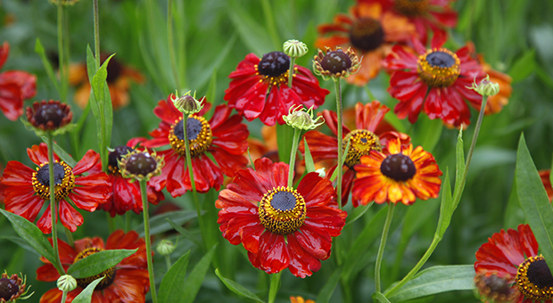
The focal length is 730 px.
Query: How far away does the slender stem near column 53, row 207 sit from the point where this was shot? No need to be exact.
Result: 0.30 metres
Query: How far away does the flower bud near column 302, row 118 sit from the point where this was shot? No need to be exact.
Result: 0.30 metres
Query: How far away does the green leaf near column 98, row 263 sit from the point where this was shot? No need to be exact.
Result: 0.31 metres
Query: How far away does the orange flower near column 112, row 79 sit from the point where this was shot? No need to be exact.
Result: 0.59 metres
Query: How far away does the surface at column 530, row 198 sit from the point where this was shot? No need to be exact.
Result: 0.32 metres
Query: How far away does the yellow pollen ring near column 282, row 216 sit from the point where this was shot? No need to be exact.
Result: 0.31 metres
